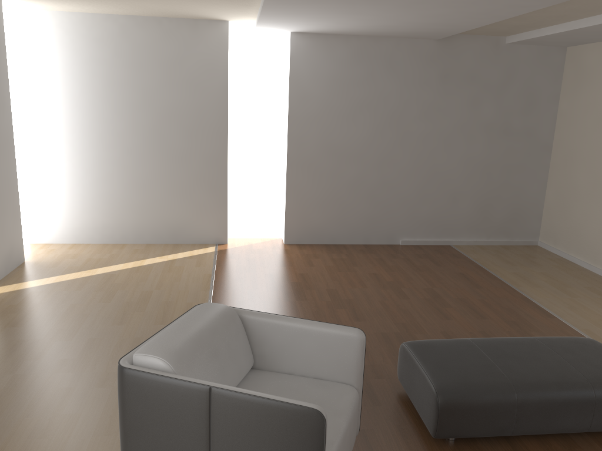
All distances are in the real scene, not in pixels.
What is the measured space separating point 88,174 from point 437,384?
4.80m

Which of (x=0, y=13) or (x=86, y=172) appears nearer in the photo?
(x=0, y=13)

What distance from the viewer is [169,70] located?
19.3 feet

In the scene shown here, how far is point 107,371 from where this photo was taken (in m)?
3.35

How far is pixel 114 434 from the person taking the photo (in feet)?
8.95

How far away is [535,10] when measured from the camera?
459 cm

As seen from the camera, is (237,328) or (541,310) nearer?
(237,328)

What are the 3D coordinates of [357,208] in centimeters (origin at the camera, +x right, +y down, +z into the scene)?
(71, -22, 652)

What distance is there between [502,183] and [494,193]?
0.16 m

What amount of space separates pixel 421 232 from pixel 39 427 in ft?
16.4

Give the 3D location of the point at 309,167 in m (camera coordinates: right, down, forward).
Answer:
(0.10, -0.71, 6.33)

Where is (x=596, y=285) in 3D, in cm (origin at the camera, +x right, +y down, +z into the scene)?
(306, 62, 540)

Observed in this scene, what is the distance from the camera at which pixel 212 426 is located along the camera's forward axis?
79.8 inches

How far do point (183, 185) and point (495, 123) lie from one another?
391cm

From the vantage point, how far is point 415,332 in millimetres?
4112

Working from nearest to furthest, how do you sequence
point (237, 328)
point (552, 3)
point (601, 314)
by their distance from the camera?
point (237, 328)
point (552, 3)
point (601, 314)

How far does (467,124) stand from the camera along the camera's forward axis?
644cm

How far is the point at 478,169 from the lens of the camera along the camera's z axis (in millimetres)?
6599

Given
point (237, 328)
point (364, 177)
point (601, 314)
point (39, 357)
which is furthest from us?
point (364, 177)

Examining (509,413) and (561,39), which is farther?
(561,39)

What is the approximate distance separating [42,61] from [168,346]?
4.76 metres

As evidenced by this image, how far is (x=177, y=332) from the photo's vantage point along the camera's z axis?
2331 mm

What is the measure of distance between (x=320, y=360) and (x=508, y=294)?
308cm
